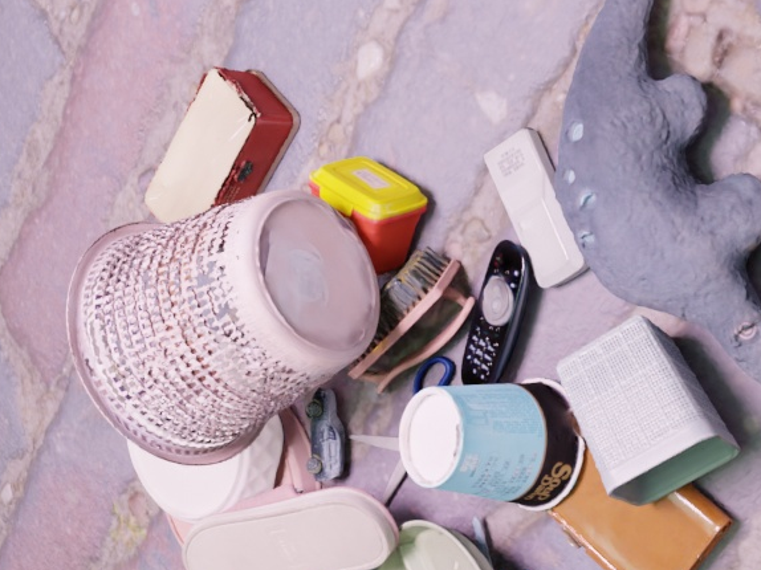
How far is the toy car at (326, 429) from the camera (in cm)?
115.5
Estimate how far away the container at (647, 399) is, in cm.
90.3
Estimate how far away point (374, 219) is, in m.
1.027
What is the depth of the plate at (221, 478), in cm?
122.3
